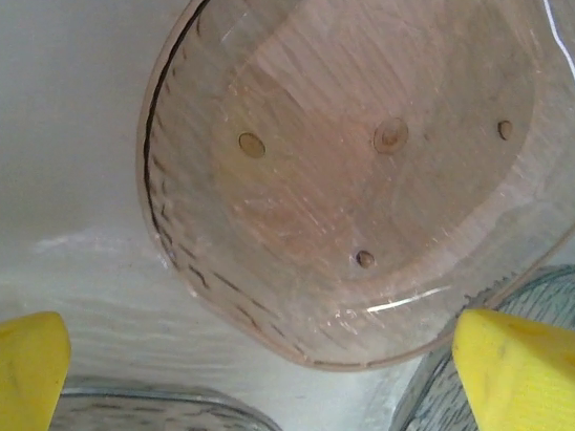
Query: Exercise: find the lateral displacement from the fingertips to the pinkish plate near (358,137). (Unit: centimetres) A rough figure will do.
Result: Right 3 cm
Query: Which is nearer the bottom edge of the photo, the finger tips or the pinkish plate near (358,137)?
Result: The finger tips
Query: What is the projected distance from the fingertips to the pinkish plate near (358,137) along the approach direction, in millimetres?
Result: 49 mm
